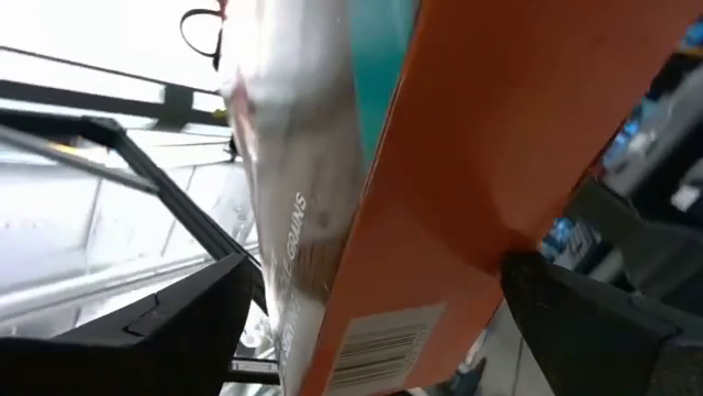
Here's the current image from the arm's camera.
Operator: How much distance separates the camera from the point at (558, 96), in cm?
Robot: The depth of the point at (558, 96) is 7.4 cm.
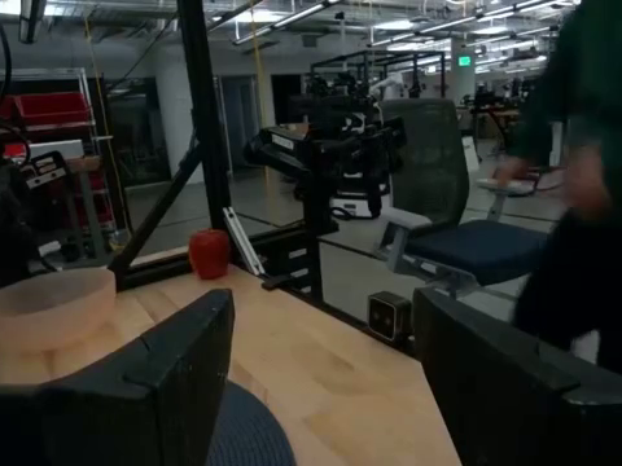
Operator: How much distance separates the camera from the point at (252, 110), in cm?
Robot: The depth of the point at (252, 110) is 463.3 cm.
